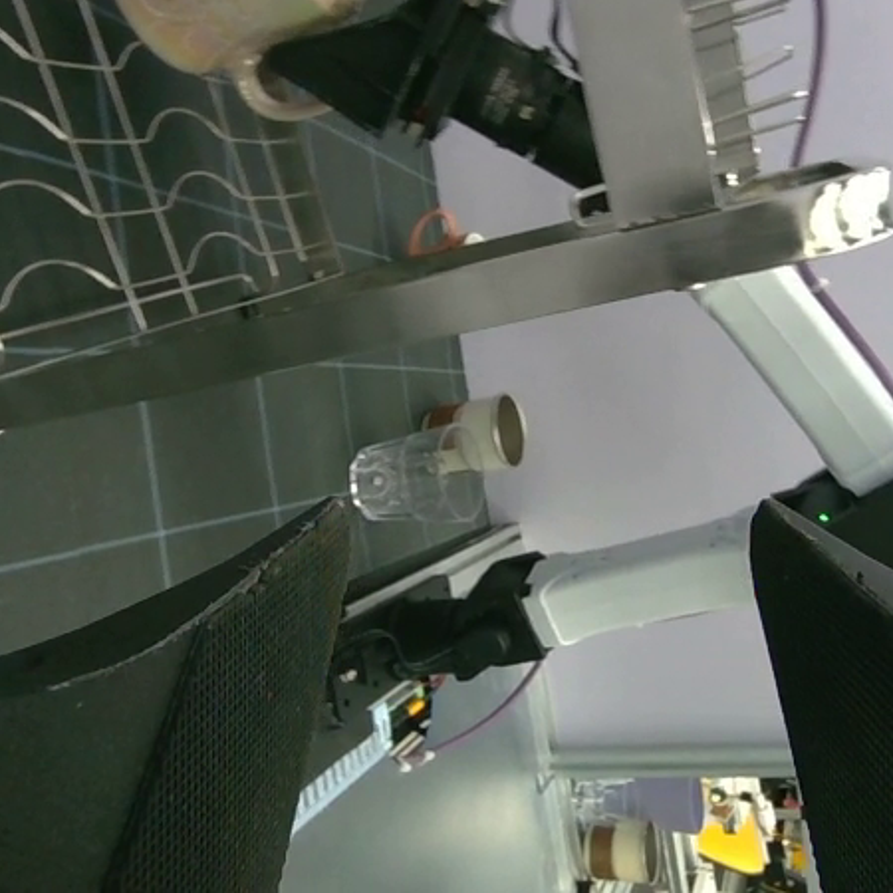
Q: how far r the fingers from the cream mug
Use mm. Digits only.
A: 411
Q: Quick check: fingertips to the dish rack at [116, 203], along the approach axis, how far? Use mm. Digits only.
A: 320
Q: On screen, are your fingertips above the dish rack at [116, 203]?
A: no
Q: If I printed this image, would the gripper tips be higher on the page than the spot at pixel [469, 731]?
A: yes
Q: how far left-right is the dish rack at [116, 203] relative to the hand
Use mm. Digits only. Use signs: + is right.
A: -265
